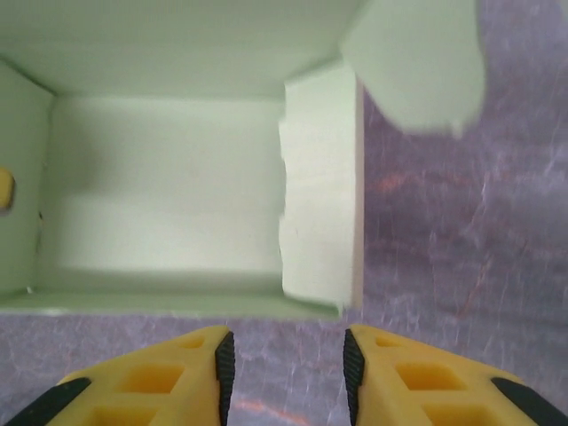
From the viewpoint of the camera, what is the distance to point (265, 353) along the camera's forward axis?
237 millimetres

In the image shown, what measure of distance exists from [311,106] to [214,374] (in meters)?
0.112

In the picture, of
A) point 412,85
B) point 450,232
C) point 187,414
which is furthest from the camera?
point 450,232

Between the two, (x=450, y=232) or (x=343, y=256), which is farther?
(x=450, y=232)

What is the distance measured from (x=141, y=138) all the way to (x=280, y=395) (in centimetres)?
17.5

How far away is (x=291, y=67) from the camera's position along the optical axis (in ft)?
0.472

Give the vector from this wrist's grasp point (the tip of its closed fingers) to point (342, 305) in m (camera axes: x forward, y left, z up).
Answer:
(0.037, -0.020, -0.001)

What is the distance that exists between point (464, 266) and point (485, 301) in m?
0.022

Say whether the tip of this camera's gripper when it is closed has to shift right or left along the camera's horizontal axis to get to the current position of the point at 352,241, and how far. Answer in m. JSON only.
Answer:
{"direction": "right", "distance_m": 0.024}

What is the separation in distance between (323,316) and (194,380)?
0.252 feet

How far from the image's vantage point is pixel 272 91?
6.52 inches

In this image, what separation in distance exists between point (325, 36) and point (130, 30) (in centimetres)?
6.8

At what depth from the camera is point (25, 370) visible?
34.0cm

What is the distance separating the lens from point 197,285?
162 millimetres

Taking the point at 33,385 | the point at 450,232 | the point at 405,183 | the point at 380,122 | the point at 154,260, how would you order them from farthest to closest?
the point at 33,385, the point at 380,122, the point at 405,183, the point at 450,232, the point at 154,260

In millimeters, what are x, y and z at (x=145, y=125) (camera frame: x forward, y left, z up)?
(171, 70, 42)

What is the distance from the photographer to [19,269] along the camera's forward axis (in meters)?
0.153

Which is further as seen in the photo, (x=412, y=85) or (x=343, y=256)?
(x=343, y=256)

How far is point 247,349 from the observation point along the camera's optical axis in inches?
9.63

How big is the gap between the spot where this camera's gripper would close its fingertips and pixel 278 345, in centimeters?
15.3

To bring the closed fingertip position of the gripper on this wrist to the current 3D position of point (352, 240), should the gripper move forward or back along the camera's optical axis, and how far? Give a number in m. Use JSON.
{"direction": "forward", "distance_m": 0.036}

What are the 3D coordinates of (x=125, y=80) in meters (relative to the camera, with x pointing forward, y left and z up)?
(0.156, 0.073, 0.059)

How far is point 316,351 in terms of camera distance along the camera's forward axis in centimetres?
22.2

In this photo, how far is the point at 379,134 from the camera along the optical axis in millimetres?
278

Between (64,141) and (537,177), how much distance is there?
26.6cm

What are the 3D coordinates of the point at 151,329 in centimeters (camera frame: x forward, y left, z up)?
(29.1, 11.5, -10.1)

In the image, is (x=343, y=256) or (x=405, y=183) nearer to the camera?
(x=343, y=256)
